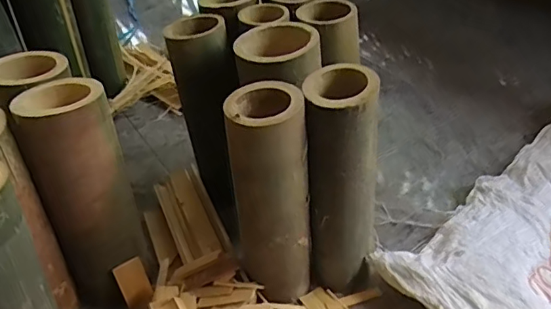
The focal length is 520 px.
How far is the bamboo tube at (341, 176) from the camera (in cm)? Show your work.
Edge pixels: (341, 63), (341, 291)
Real span ≈ 26.6 cm
Span in the image = 291 − 63 = 228 px
Distance from the camera = focal length × real span / span in the image = 520 × 26.6 / 228 = 60.7 cm
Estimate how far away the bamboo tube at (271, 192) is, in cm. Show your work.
Edge pixels: (261, 80), (286, 303)
Real span ≈ 25.2 cm
Span in the image = √((286 − 261)² + (303 − 80)²) = 224 px
Distance from the camera = focal length × real span / span in the image = 520 × 25.2 / 224 = 58.5 cm
